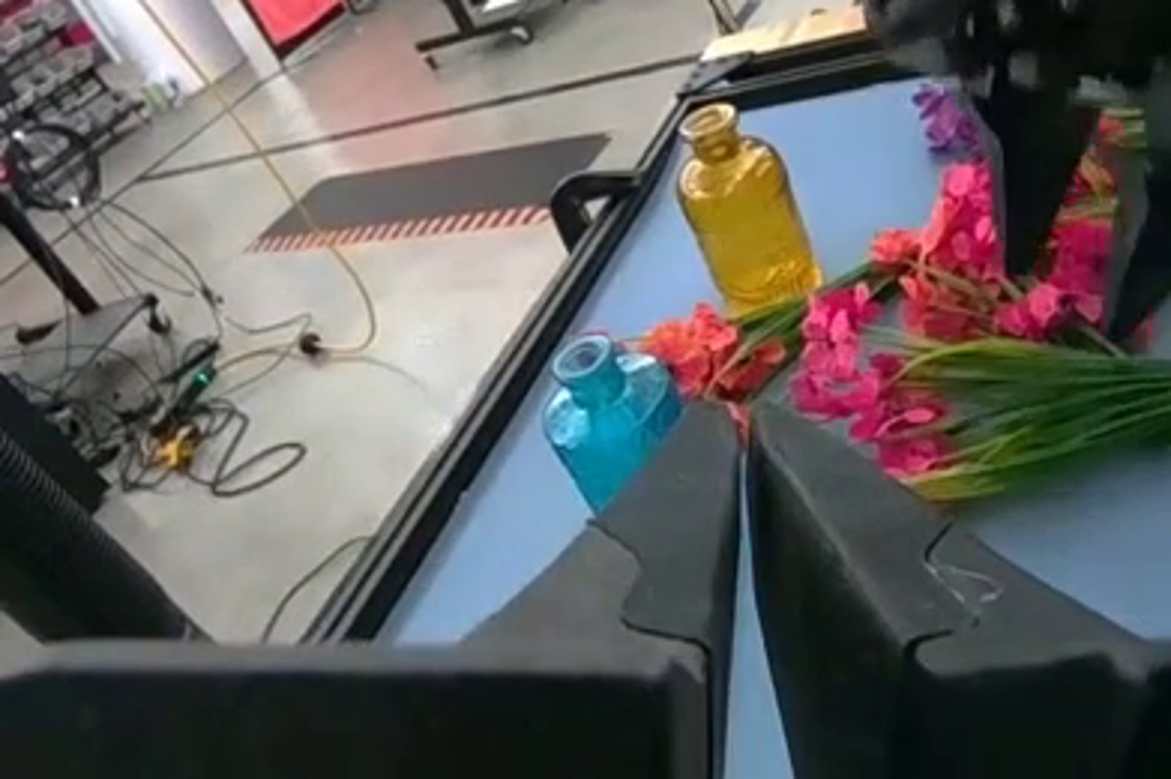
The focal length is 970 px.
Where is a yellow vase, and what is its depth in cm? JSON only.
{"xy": [735, 178], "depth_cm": 53.6}
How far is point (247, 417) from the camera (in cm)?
263.5
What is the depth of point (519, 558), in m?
0.503
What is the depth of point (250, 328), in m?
3.073
